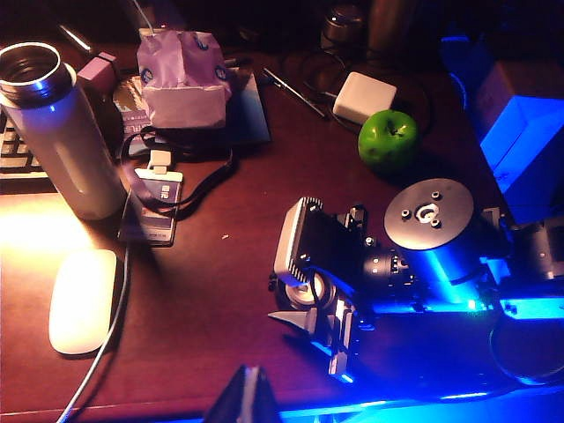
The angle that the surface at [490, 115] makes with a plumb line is 2 degrees.
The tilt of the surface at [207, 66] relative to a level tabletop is 40 degrees.
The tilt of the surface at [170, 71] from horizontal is 16 degrees.
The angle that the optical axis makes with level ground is 57 degrees.
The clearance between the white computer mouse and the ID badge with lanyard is 0.8 inches.
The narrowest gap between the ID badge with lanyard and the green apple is 6.6 inches.
